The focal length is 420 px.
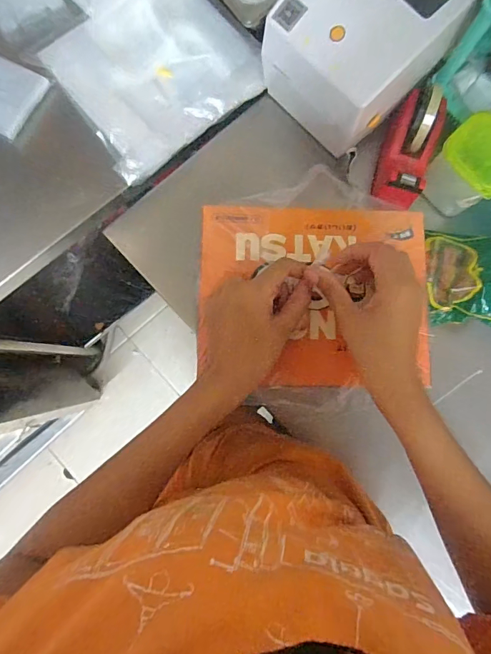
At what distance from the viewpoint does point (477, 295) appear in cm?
51.8

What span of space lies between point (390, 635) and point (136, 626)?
0.125 meters

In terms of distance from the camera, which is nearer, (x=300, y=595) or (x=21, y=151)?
(x=300, y=595)

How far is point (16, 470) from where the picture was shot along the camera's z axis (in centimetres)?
118.4

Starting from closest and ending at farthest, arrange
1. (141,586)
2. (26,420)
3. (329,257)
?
(141,586) → (329,257) → (26,420)

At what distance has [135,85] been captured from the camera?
1.969 feet

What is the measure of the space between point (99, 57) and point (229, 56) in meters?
0.191

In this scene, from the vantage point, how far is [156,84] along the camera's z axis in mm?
602

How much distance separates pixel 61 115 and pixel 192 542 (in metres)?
0.612

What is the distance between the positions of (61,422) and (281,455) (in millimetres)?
895

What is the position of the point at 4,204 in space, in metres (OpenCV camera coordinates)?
(-0.348, -0.180, 0.616)

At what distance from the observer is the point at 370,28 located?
17.87 inches

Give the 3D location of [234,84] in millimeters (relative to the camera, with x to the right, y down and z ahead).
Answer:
(-15, -360, 594)

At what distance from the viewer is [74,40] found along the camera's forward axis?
2.005 ft

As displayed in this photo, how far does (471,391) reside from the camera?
2.414 ft

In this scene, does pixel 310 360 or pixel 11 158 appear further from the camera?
pixel 11 158

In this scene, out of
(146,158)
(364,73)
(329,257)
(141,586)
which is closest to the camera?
(141,586)

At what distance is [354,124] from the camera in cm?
49.5

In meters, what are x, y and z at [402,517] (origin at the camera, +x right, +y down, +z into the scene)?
(0.215, 0.259, 0.575)

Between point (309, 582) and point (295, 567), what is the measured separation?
1.2 cm

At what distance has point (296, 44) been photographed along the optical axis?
47.4 cm

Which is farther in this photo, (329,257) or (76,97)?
(76,97)

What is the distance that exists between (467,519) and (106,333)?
3.734 feet
